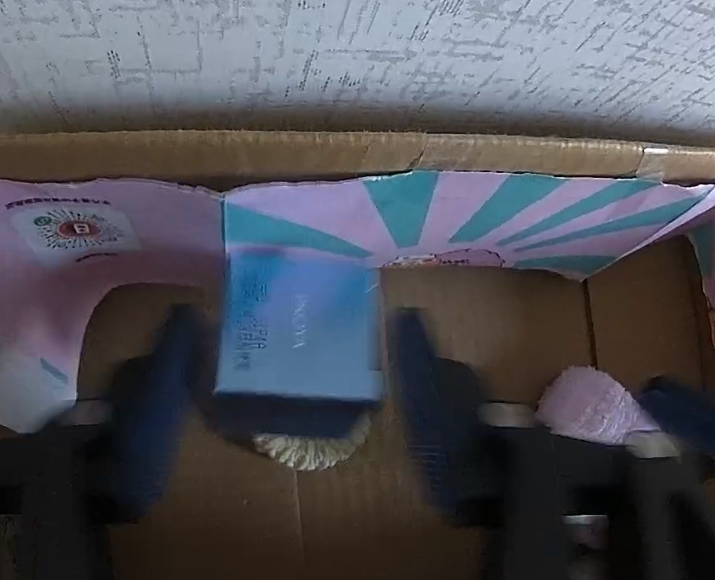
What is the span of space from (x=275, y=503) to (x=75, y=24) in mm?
152

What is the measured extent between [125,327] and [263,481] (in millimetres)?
70

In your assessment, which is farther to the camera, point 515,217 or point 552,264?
point 552,264

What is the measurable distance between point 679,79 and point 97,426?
0.488 ft

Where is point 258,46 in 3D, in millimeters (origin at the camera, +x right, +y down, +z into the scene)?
(-17, -42, 80)

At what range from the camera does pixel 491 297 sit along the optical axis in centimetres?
19.2

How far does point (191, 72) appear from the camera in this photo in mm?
83

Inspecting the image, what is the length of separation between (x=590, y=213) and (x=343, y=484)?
0.118m

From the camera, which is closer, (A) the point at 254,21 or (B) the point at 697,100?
(A) the point at 254,21

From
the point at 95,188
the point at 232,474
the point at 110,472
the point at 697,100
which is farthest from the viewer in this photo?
the point at 232,474

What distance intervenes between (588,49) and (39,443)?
126mm

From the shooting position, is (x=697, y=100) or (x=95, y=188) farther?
(x=697, y=100)

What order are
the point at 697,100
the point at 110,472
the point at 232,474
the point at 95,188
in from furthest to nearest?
the point at 232,474
the point at 697,100
the point at 95,188
the point at 110,472

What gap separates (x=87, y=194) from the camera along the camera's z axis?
94 millimetres

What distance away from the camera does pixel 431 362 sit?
0.326ft

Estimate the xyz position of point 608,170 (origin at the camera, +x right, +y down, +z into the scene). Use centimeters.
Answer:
(6.3, -2.7, 11.3)

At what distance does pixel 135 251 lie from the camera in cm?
12.4

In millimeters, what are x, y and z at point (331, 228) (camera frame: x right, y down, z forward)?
(-6, -15, 122)

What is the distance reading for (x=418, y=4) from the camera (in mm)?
75

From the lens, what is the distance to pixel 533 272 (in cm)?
19.9

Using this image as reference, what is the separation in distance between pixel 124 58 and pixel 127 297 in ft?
0.333

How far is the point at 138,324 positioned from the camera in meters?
0.160

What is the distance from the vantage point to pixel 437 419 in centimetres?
8.6
